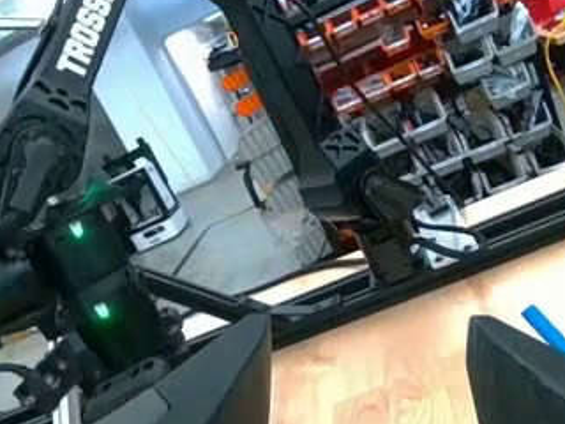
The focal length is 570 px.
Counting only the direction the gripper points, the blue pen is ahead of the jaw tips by 119 millimetres.
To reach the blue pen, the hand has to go right.
